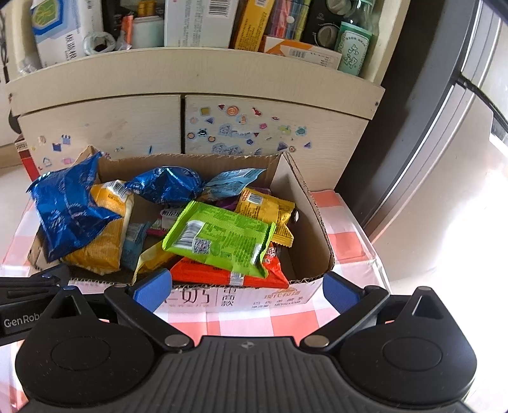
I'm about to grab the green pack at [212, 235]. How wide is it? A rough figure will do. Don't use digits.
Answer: three inches
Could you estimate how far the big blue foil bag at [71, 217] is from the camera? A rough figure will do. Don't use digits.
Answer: six inches
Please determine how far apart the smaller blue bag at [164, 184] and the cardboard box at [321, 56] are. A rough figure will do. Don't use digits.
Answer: ten inches
